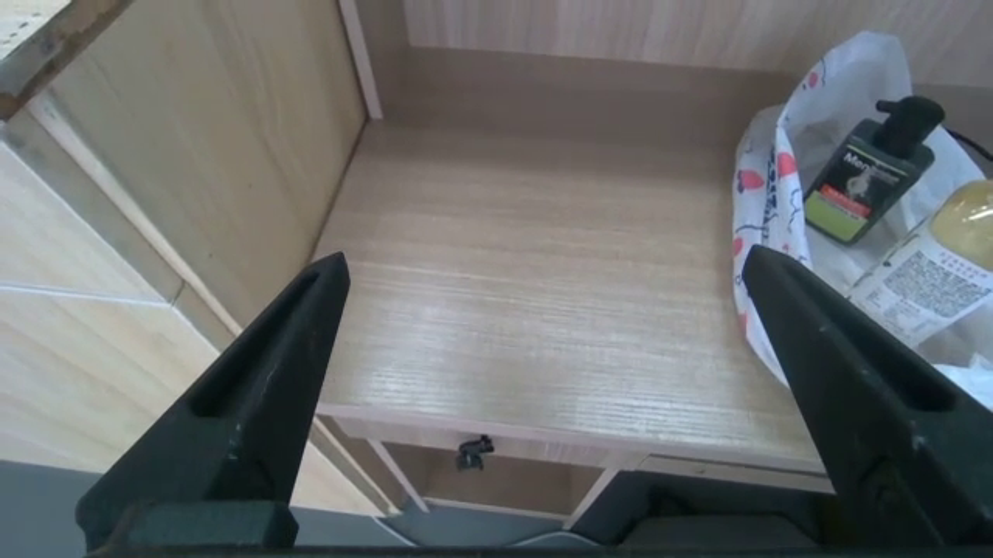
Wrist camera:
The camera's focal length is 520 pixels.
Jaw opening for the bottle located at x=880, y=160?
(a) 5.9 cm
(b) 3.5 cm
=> (a)
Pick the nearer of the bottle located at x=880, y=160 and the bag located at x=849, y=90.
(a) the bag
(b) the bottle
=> (b)
